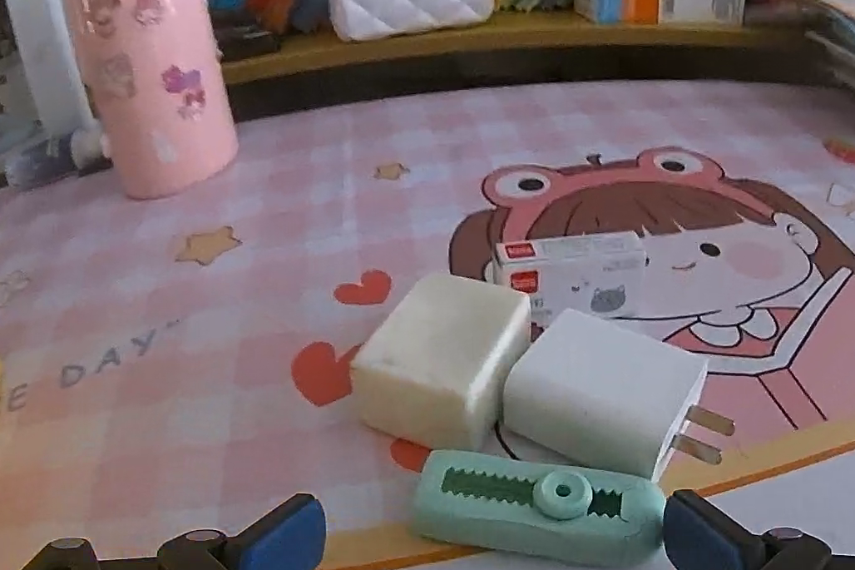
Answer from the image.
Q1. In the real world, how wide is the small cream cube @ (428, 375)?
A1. 2 inches

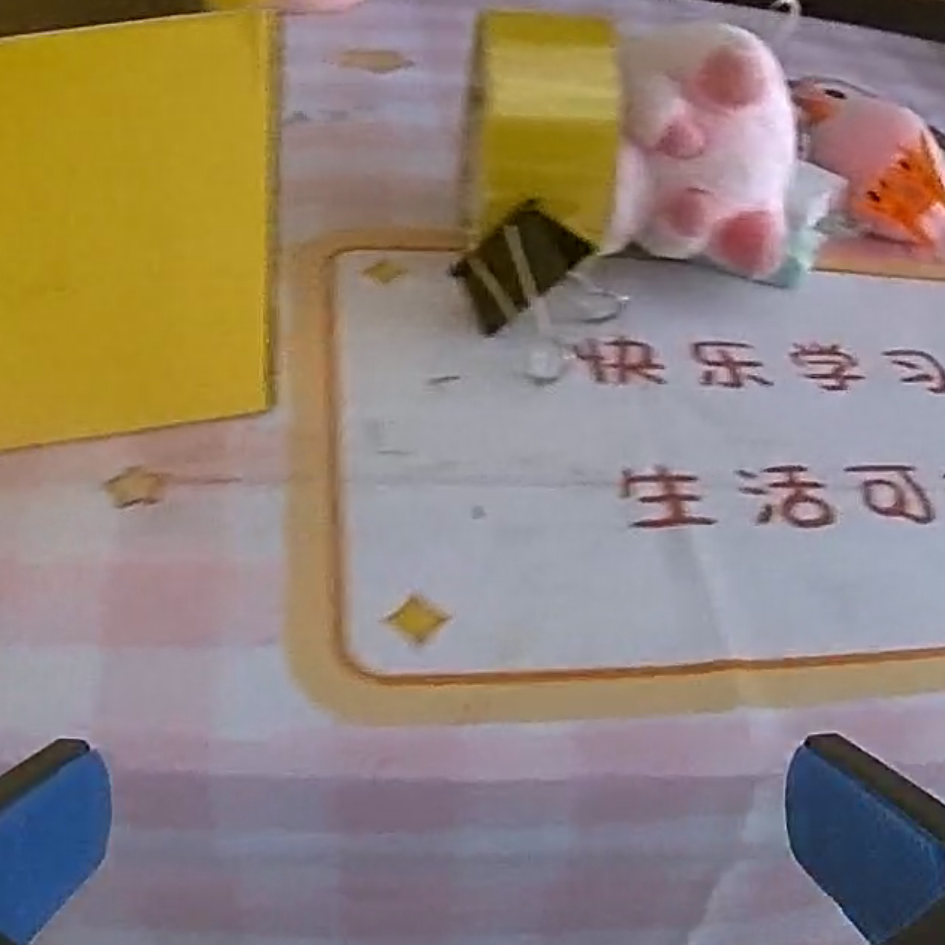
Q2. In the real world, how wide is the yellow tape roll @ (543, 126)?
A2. 2 inches

